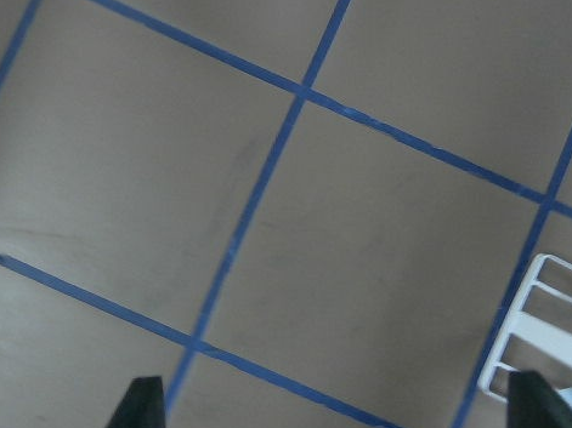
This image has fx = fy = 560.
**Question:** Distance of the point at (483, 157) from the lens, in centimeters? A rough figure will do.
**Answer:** 50 centimeters

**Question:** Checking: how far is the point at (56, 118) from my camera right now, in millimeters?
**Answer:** 486 millimeters

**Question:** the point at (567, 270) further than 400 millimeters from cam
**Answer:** Yep

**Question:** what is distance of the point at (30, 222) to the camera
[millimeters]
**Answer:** 488 millimeters

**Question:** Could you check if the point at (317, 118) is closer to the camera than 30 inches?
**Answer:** Yep

